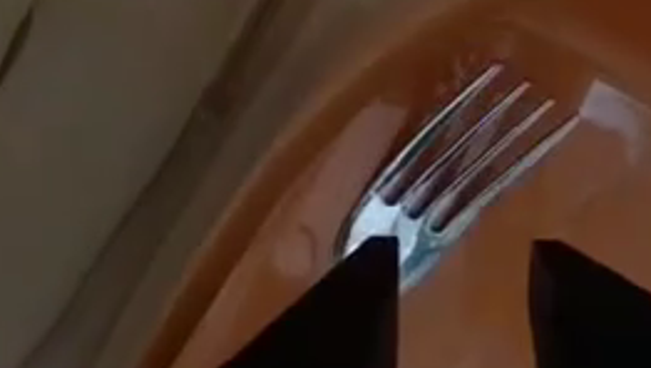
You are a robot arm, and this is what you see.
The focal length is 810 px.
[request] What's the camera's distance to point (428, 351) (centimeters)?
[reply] ~19.5 cm
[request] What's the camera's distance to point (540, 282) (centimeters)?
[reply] ~9.8 cm
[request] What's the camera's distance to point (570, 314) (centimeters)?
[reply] ~8.5 cm
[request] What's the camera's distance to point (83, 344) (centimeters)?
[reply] ~19.7 cm
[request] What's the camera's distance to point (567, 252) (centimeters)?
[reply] ~9.9 cm
